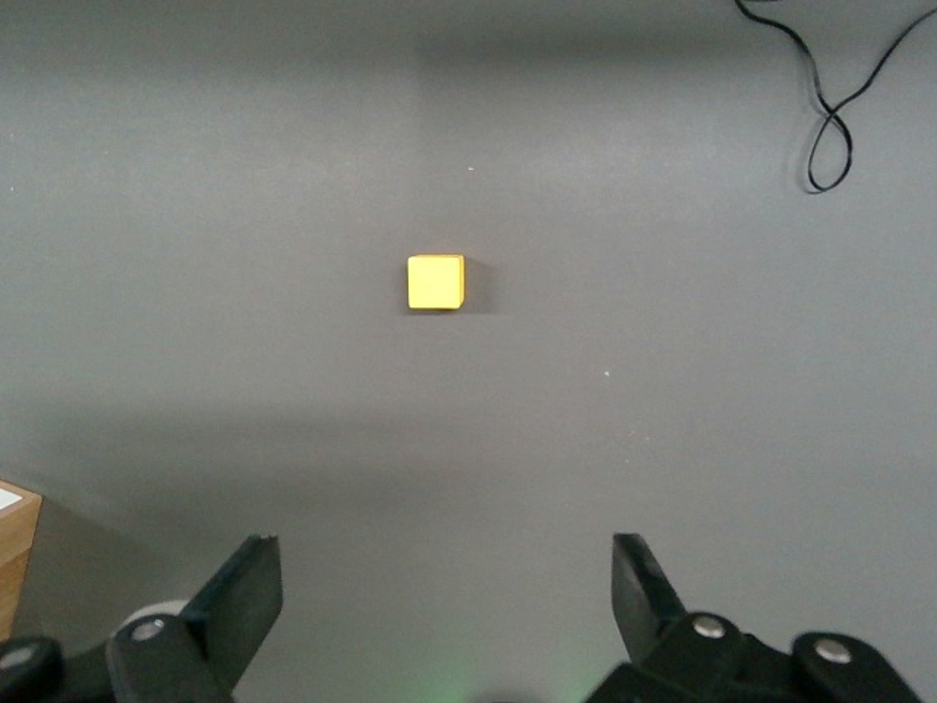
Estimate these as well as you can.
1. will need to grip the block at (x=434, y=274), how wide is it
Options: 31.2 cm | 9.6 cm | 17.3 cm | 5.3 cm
5.3 cm
